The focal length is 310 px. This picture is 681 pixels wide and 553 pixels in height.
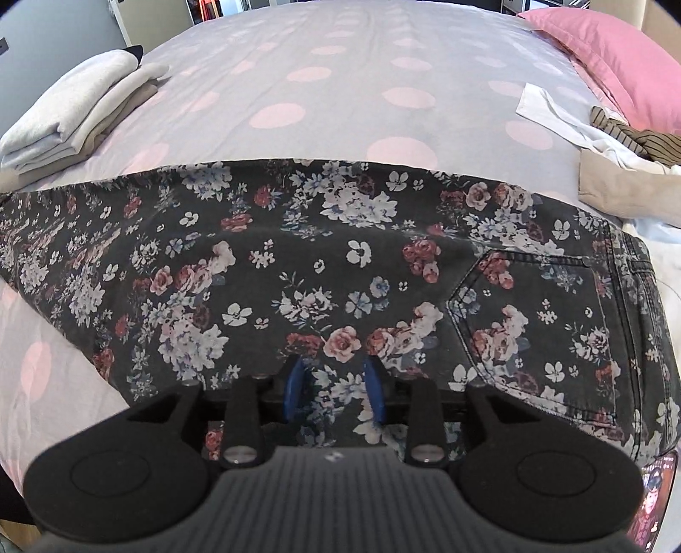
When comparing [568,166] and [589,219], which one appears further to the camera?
[568,166]

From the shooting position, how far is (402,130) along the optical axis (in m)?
0.328

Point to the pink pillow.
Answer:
[617, 55]

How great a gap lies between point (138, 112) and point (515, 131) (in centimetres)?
63.8

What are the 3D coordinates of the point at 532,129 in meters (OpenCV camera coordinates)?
(0.262, -0.210, 0.326)

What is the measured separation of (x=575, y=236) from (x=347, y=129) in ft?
0.868

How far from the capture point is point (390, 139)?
0.320 m

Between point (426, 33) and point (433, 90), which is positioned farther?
point (426, 33)

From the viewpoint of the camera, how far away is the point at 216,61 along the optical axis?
0.553m

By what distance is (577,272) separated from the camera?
0.628 ft

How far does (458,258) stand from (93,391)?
0.296 metres

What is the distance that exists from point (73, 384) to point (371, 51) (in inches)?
26.82

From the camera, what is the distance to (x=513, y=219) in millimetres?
217

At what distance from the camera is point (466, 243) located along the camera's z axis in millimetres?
204

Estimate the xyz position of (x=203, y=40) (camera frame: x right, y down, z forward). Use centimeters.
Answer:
(-43.0, -80.9, 74.1)

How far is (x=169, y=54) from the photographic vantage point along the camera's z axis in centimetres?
72.4

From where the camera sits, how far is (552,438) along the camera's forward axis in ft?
0.173

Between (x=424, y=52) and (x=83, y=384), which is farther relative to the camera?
(x=424, y=52)
